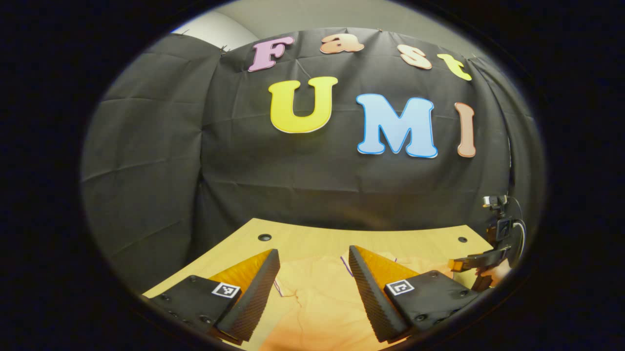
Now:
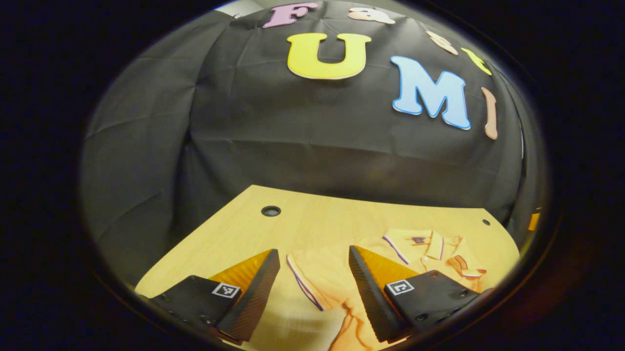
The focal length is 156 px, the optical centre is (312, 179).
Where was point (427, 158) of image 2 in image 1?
[393, 191]
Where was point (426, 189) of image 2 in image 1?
[395, 216]
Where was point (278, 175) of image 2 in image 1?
[272, 210]
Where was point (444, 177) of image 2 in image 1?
[413, 204]
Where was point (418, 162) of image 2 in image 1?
[384, 195]
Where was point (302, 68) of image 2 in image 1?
[281, 124]
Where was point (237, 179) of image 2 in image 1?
[242, 213]
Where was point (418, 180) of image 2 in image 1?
[386, 210]
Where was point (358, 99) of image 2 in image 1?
[328, 148]
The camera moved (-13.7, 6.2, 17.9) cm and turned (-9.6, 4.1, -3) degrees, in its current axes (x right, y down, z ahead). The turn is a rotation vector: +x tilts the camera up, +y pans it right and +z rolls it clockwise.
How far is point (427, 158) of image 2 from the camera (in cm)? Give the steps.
Same point in image 1: (393, 191)
Lens distortion: too large to triangulate
Depth ≈ 50.2 cm
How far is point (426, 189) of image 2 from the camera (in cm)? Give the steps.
Same point in image 1: (395, 216)
Lens distortion: too large to triangulate
Depth ≈ 53.4 cm
